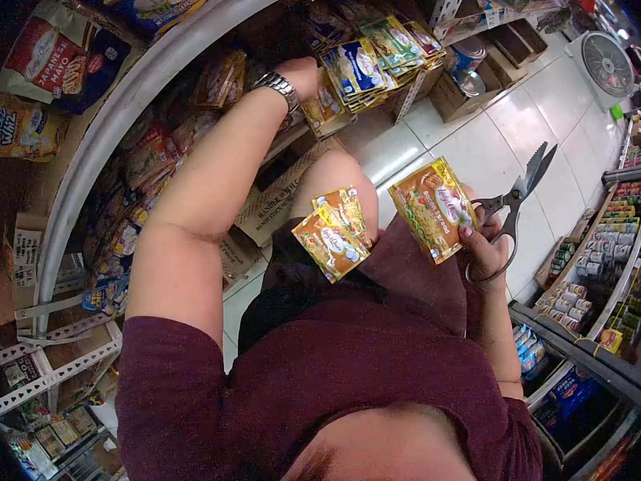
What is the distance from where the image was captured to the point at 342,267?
1.242ft

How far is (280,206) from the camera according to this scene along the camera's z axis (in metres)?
0.567

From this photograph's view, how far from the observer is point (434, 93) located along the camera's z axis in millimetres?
801

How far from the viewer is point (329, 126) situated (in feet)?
1.406

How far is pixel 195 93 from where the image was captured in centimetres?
30.3

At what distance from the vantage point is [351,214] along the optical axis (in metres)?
0.395

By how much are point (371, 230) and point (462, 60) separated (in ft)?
2.315

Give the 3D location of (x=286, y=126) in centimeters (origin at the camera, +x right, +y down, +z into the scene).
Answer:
(-6.1, -20.4, 40.5)

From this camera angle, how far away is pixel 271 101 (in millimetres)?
242

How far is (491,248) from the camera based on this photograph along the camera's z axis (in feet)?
0.754

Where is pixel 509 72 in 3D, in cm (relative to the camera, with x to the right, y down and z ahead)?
(111.3, -97.8, 84.7)

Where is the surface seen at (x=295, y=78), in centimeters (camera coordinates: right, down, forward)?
(-3.3, -21.2, 27.0)

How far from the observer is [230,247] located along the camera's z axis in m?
0.659

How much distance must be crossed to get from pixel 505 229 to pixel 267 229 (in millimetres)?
495
